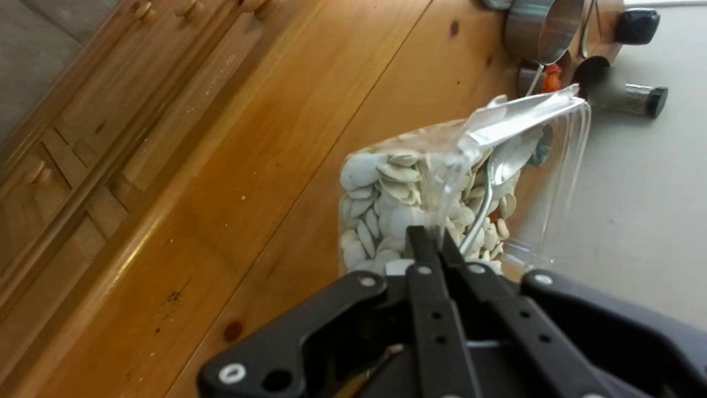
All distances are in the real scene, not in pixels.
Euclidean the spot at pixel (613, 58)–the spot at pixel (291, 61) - 60.7 centimetres
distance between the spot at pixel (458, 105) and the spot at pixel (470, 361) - 40.2 centimetres
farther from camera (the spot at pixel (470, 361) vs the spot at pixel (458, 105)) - the spot at pixel (458, 105)
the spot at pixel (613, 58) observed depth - 65.9 centimetres
